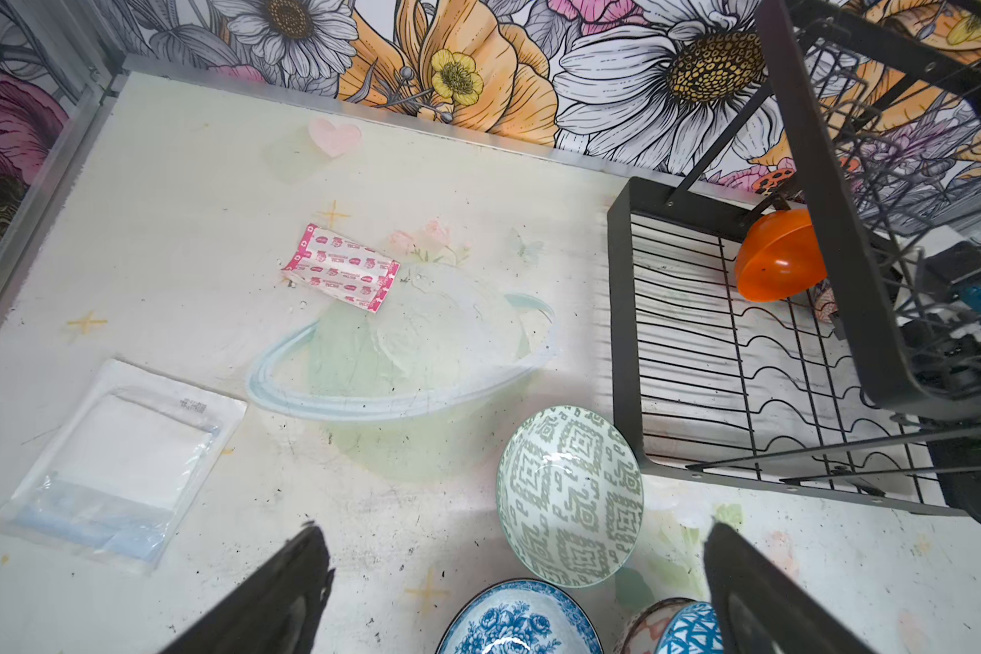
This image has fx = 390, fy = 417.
Quick one: is the pink-and-white printed packet under 39mm wide? Answer yes or no.
No.
Along the viewing direction, how far away is the blue floral bowl at (518, 637)? No need to be exact.
286mm.
Please, the length of the pink-and-white printed packet? No need to be exact.
88mm.
Please tell me the depth of the pink-and-white printed packet as seen from the camera. No need to be exact.
359mm.
